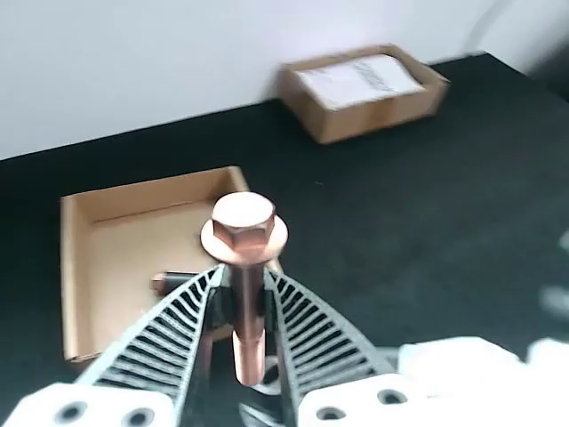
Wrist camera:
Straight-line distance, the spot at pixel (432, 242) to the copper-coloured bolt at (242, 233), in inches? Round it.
roughly 17 inches

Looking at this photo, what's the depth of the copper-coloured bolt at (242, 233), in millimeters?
That's 102 millimeters.

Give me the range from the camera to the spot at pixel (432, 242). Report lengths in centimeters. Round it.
Its depth is about 48 centimeters.

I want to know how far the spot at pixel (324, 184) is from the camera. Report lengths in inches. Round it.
It's roughly 21 inches from the lens.

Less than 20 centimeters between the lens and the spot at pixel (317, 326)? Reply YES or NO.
YES

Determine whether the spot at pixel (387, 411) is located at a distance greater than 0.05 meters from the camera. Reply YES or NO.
YES

